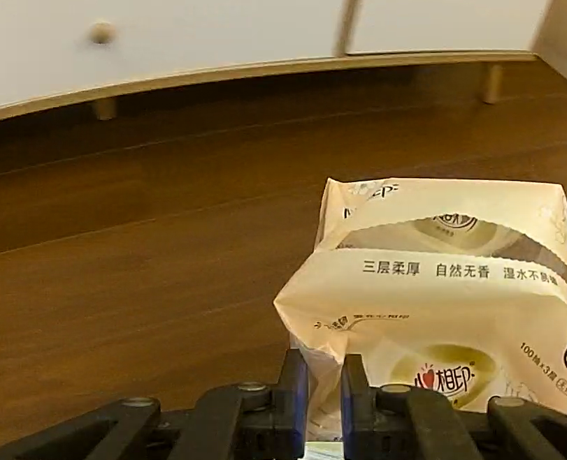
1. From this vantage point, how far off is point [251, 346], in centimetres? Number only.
51.0
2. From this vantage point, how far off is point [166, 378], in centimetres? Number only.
47.7
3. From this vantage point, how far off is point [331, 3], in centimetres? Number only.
61.5
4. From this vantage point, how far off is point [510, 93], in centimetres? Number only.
92.6
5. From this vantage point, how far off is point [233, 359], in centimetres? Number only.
49.9
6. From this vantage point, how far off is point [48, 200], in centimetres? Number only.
61.5
